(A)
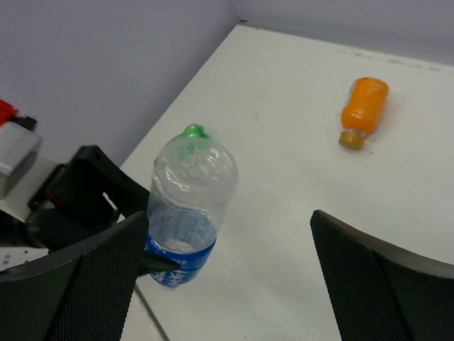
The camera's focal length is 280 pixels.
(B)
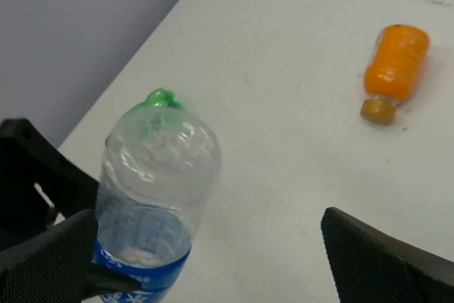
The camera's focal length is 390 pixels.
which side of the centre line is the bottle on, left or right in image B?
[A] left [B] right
B
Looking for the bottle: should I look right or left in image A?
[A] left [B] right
B
